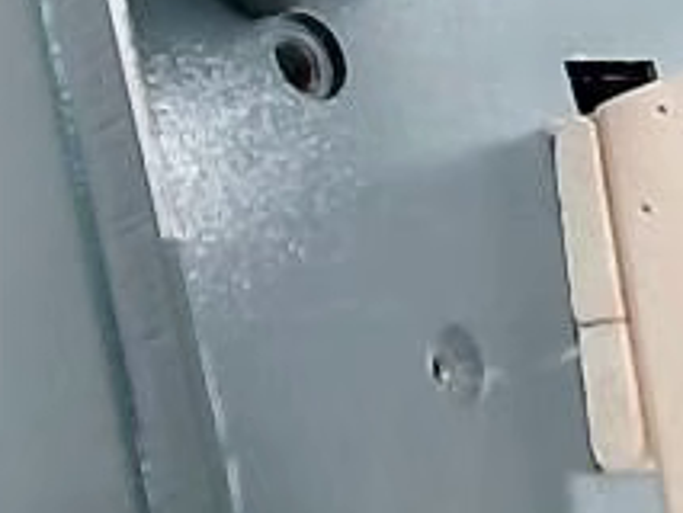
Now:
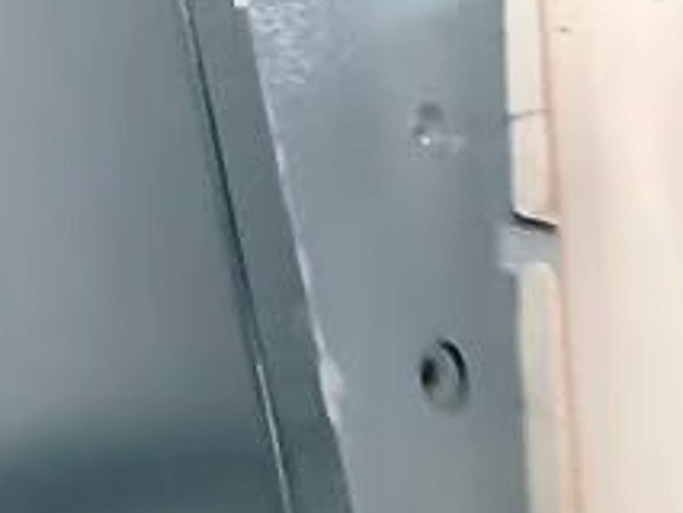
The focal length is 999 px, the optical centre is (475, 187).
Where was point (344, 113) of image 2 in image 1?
[332, 370]
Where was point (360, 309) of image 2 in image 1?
out of view
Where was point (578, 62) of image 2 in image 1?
[657, 250]
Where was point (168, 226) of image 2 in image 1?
out of view
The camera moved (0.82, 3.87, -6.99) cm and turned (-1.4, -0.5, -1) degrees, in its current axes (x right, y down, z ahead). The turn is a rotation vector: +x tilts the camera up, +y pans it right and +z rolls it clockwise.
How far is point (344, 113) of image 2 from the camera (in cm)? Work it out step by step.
In image 1: (332, 370)
Lens distortion: small
Without the rotation = (332, 370) rotated by (1.4, 0.5, 1) degrees = (339, 342)
Parallax in y = 342 - 113 = 229 px
Pixels from centre = 342 - 187 = 155 px
Depth = (focal length * move down - pixels from centre * move ahead) / parallax = (999 * 3.87 - 155 * (-6.99)) / 229 = (3866.13 - (-1083.45)) / 229 = 4949.58 / 229 = 21.6 cm
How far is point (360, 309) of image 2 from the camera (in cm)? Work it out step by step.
In image 1: out of view, so can't triangulate
Depth ≈ 20.7 cm
